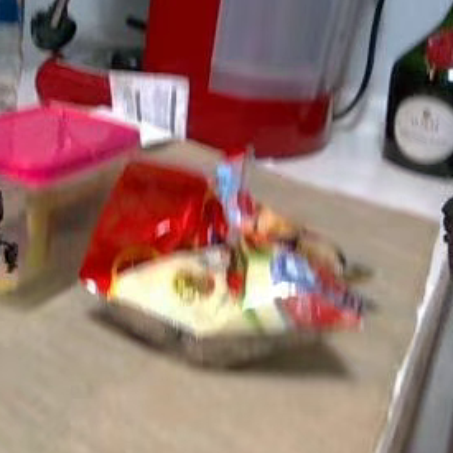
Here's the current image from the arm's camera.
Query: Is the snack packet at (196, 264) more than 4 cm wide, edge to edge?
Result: Yes.
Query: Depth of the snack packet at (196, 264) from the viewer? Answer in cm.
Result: That's 25.7 cm.
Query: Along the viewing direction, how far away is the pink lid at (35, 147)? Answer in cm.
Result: 27.2 cm or so.
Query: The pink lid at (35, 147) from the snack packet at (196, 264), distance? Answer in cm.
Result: ~8.1 cm
